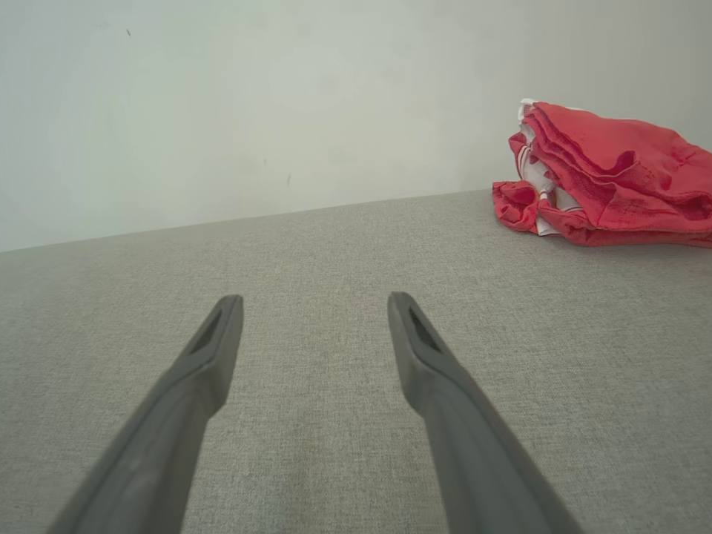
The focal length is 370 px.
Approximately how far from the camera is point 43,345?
23.2cm

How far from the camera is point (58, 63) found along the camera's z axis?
20.70 inches

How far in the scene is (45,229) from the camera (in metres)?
0.639

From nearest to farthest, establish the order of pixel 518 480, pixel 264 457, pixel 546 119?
1. pixel 518 480
2. pixel 264 457
3. pixel 546 119

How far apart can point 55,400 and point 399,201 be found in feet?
1.262

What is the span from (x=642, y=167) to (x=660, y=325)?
0.363 ft

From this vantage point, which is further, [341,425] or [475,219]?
[475,219]

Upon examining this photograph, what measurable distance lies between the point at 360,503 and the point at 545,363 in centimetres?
12.8

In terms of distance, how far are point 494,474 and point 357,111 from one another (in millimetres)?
580

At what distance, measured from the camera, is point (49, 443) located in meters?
0.170

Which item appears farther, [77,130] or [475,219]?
[77,130]

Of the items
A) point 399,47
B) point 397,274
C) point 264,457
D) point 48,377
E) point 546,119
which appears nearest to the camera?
point 264,457

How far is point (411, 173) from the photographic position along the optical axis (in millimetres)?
618

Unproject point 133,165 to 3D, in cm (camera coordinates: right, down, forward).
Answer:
(-37.4, -17.2, 59.7)

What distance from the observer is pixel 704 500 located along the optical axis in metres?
0.140

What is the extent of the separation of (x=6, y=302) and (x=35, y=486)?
0.700 feet

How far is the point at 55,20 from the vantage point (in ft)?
1.646

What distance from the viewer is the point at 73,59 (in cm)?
52.5

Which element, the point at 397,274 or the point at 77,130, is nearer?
the point at 397,274

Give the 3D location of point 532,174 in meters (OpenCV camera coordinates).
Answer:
(0.168, -0.088, 0.370)

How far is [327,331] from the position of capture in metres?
0.240

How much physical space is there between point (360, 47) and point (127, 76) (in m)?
0.351

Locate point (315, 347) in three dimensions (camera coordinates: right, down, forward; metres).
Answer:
(-0.026, 0.051, 0.226)
